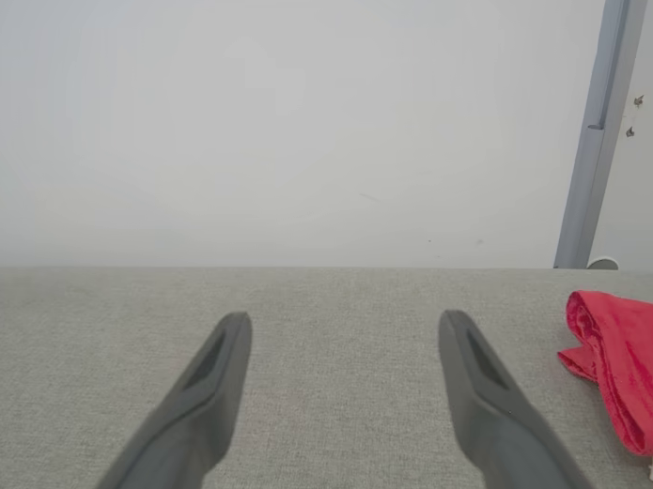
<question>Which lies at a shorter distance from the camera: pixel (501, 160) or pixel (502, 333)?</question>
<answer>pixel (502, 333)</answer>
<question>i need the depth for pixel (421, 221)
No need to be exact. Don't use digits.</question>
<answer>sixty-four centimetres</answer>
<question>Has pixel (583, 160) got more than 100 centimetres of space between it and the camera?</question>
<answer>no</answer>
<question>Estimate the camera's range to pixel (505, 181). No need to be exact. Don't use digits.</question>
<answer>sixty centimetres</answer>
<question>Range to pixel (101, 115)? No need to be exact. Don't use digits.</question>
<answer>sixty centimetres</answer>
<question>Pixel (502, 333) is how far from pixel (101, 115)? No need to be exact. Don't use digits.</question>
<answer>fifty-five centimetres</answer>
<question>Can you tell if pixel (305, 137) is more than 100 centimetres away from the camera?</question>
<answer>no</answer>
